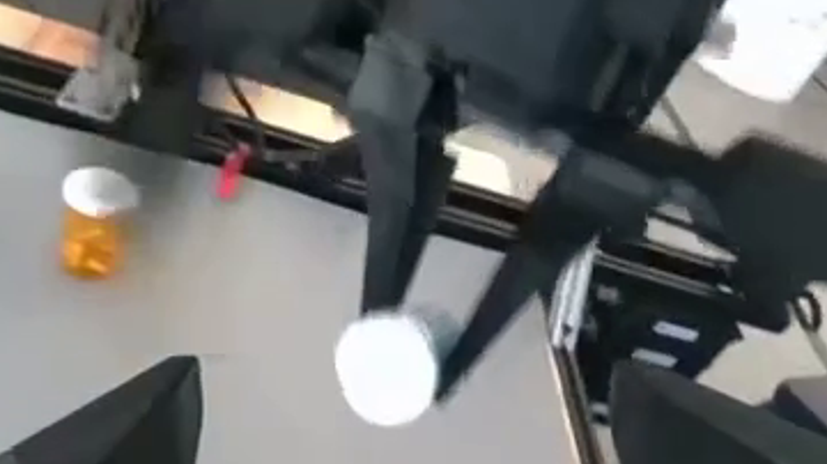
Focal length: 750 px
Along the approach direction, how far must the gripper still advance to reach the orange bottle located at (97, 191) in cm?
37.2 centimeters.
Please estimate how far the round white cap located at (384, 348) lies ahead of the gripper tips along its pointing axis. Use cm.
7.6 centimeters.
Is the orange bottle located at (97, 191) on the left or right of the gripper as seen in the photo?
Left.
